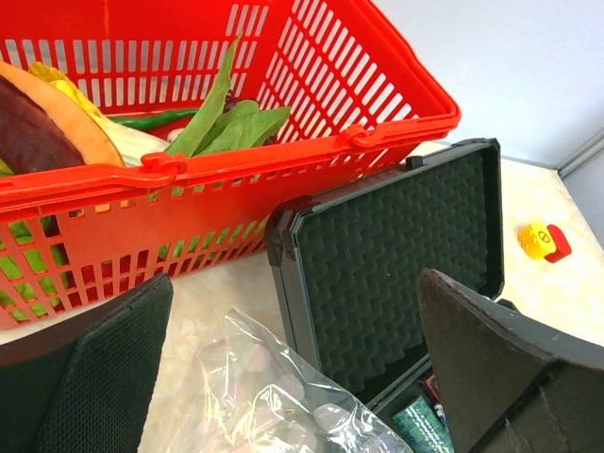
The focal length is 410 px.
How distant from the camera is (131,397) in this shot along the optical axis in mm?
109

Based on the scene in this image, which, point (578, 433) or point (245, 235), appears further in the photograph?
point (245, 235)

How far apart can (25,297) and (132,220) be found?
12.2cm

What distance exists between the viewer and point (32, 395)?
0.224ft

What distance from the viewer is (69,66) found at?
45.3cm

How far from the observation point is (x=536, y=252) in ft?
2.308

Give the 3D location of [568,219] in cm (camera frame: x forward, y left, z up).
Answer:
(82.5, -54.0, 1.4)

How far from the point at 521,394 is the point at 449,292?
1.61 inches

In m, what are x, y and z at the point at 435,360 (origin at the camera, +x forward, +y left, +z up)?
(0.128, -0.042, -0.042)

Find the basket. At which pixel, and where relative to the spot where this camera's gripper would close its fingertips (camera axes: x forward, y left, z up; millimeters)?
(216, 213), offset (184, 68, 30)

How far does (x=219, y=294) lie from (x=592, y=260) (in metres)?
0.720

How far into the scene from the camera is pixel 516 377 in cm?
8.2

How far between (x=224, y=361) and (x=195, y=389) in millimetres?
36

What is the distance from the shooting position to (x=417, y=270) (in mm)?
447

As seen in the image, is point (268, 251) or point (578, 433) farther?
point (268, 251)

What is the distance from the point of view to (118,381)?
0.332 feet

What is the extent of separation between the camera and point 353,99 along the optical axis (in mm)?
472

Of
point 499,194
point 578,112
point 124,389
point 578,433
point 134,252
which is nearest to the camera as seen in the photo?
point 578,433
